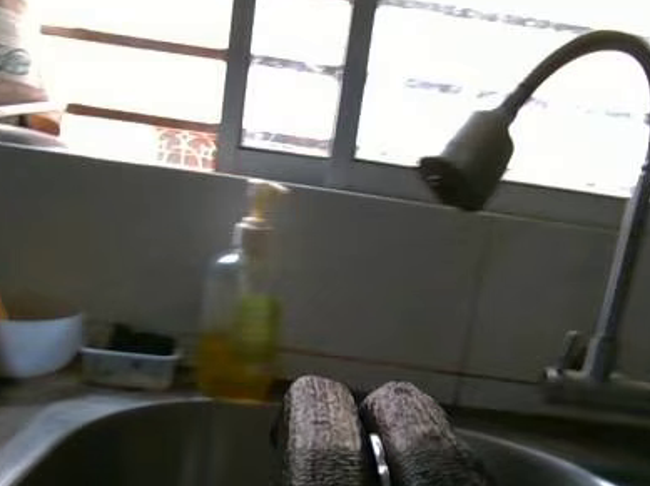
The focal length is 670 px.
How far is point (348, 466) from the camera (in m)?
0.073
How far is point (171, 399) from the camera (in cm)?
57.6
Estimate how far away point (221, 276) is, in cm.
59.4
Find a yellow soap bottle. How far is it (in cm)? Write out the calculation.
Location: (241, 309)
Opposite edges: (234, 399), (248, 183)
Size in the image = √((248 - 234)² + (399 - 183)²) = 216 px
Actual size ≈ 20.2 cm
Depth = focal length × actual size / size in the image = 670 × 20.2 / 216 = 62.7 cm
